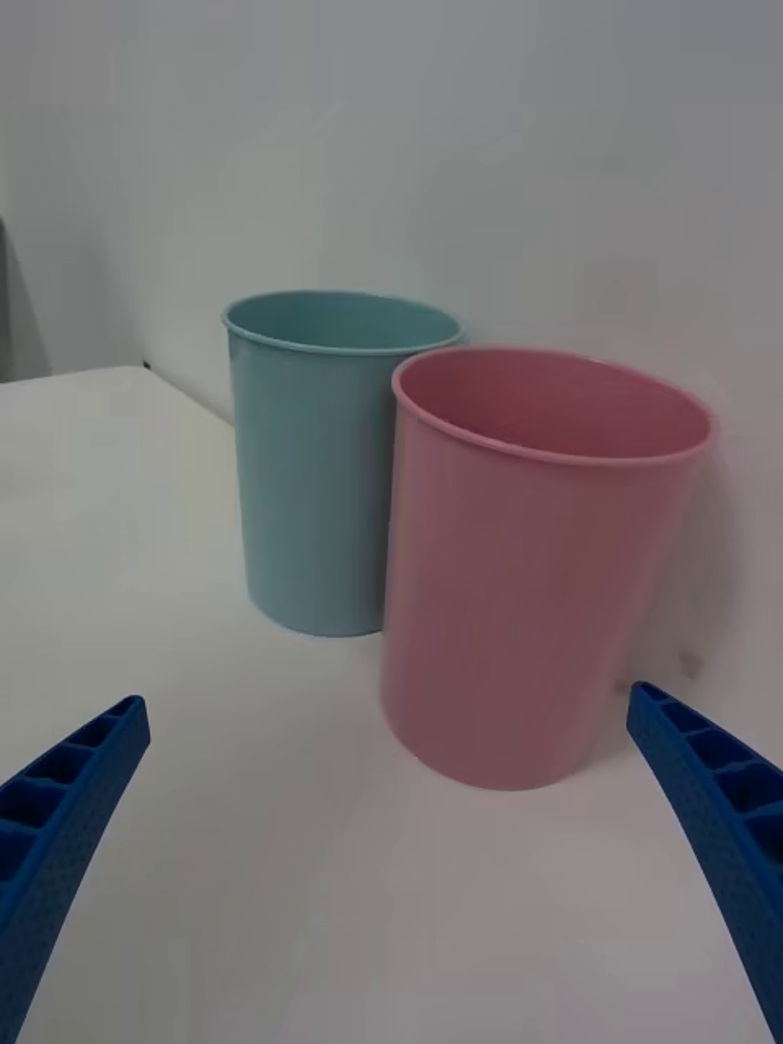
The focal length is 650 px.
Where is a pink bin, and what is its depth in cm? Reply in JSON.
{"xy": [529, 563], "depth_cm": 30.0}
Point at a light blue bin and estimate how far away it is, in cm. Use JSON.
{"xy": [325, 467], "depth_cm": 41.0}
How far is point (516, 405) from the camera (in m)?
0.410
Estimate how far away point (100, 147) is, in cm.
88.5
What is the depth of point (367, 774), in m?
0.386
